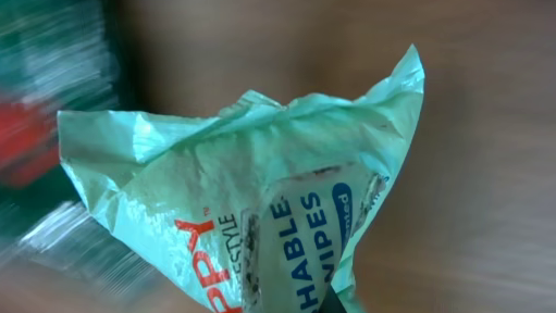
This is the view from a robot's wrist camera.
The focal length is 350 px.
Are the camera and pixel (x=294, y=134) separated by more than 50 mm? Yes
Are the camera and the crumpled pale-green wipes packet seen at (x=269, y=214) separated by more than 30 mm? Yes
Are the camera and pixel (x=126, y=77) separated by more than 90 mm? Yes
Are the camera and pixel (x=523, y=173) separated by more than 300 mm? No
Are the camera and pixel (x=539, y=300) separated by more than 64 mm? Yes
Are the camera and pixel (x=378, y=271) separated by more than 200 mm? No
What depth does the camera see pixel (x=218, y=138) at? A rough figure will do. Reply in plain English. About 94 mm from the camera.
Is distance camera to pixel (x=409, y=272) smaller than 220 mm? Yes
